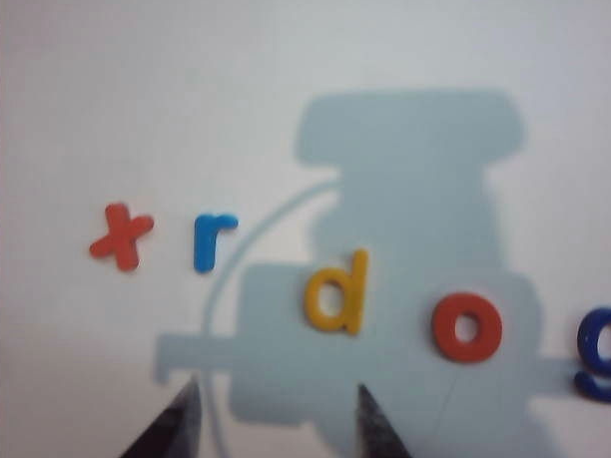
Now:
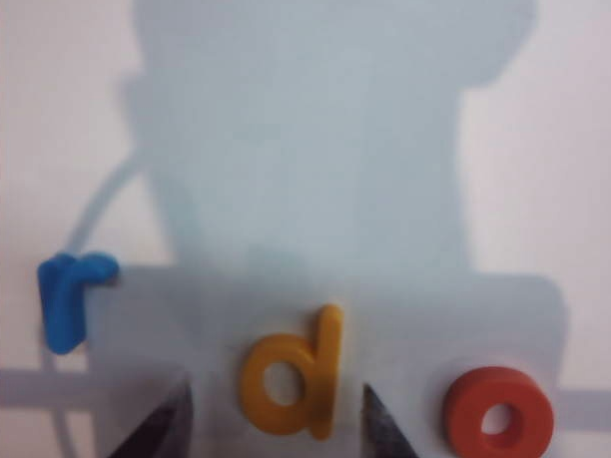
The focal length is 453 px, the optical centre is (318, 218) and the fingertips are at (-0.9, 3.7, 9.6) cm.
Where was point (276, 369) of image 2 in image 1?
[327, 289]
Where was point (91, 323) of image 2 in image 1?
[219, 258]
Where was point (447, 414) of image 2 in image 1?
[434, 321]
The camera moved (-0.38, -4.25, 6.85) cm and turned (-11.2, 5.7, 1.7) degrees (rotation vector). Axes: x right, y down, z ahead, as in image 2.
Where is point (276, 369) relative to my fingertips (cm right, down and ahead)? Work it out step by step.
In image 1: (327, 289)
Lens distortion: small
Without the rotation = (327, 289) rotated by (11.2, -5.7, -1.7) degrees = (283, 200)
Parallax in y = 200 - 369 = -169 px
Pixels from centre = 200 - 218 = -18 px
Depth = (focal length * move down - pixels from centre * move ahead) / parallax = (453 * (-4.25) - (-18) * 6.85) / (-169) = (-1925.25 - (-123.3)) / (-169) = -1801.95 / (-169) = 10.7 cm
Right of the camera = (x - centre x) * depth / focal length = (276 - 318) * 10.7 / 453 = -1.0 cm
Down from the camera = (y - centre y) * depth / focal length = (369 - 218) * 10.7 / 453 = 3.6 cm
From the fingertips = (right, down, depth) - fingertips = (-1.0, 3.6, 10.7) - (-0.9, 3.7, 9.6) = (-0.1, -0.1, 1.1) cm
Between the fingers? maybe
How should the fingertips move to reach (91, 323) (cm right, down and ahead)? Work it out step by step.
In image 1: (219, 258)
Lens distortion: small
Without the rotation = (219, 258) rotated by (11.2, -5.7, -1.7) degrees = (170, 173)
Parallax in y = 173 - 323 = -150 px
Pixels from centre = 173 - 218 = -45 px
Depth = (focal length * move down - pixels from centre * move ahead) / parallax = (453 * (-4.25) - (-45) * 6.85) / (-150) = (-1925.25 - (-308.25)) / (-150) = -1617 / (-150) = 10.8 cm
Right of the camera = (x - centre x) * depth / focal length = (91 - 318) * 10.8 / 453 = -5.4 cm
Down from the camera = (y - centre y) * depth / focal length = (323 - 218) * 10.8 / 453 = 2.5 cm
From the fingertips = (right, down, depth) - fingertips = (-5.4, 2.5, 10.8) - (-0.9, 3.7, 9.6) = (-4.5, -1.2, 1.2) cm
Between the fingers? no
